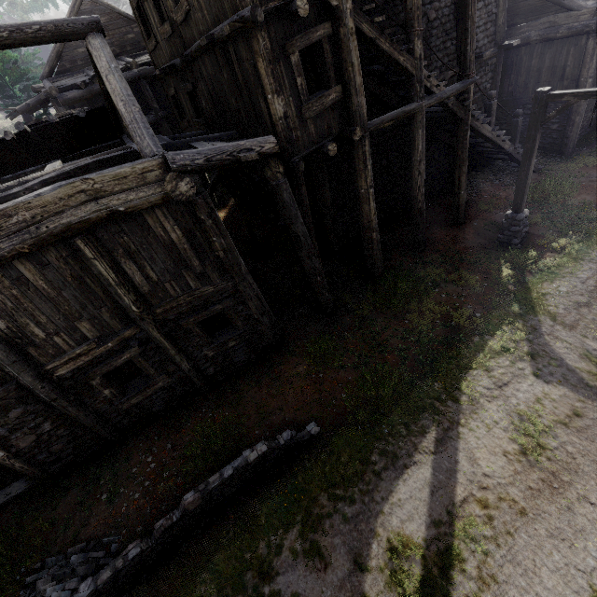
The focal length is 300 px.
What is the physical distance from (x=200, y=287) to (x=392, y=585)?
6690mm

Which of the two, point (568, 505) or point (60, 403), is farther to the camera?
point (60, 403)

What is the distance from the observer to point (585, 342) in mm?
7242

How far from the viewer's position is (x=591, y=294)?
827cm

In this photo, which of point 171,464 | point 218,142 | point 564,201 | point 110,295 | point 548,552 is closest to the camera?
point 548,552

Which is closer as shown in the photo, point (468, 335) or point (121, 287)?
point (121, 287)

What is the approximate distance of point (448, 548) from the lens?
16.0 ft

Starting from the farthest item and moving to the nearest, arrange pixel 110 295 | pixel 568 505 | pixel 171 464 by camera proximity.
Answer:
pixel 171 464 > pixel 110 295 > pixel 568 505

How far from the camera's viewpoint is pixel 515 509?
5.10 metres

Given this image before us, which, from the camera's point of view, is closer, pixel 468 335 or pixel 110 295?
pixel 110 295

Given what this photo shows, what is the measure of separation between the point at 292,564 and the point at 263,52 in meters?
9.85

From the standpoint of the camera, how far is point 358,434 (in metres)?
6.62

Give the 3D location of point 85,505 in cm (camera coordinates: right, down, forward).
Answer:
(-479, 464, 671)

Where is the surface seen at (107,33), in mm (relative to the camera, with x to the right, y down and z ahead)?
(-11333, -15767, 17734)

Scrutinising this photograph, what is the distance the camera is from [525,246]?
10.7 metres

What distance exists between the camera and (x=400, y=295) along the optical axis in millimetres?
9727

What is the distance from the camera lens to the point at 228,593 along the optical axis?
500 cm

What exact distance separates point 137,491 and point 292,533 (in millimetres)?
3776

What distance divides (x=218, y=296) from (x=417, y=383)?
216 inches

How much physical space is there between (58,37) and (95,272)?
640 cm

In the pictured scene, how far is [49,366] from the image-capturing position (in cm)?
632

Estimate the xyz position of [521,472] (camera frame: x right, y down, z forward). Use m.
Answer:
(4.13, 3.21, 5.51)

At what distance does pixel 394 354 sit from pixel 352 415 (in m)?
2.20
